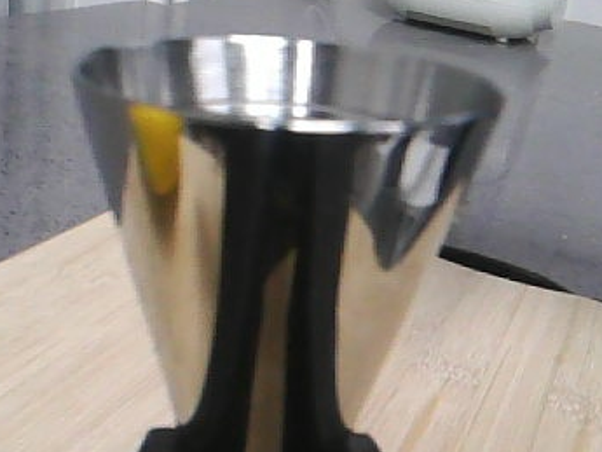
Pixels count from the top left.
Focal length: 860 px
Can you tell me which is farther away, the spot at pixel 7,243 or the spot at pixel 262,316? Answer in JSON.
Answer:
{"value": "spot at pixel 7,243"}
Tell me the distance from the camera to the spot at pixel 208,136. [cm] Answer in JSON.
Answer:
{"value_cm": 7.2}
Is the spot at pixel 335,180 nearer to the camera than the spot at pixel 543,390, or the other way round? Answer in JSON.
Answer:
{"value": "spot at pixel 335,180"}
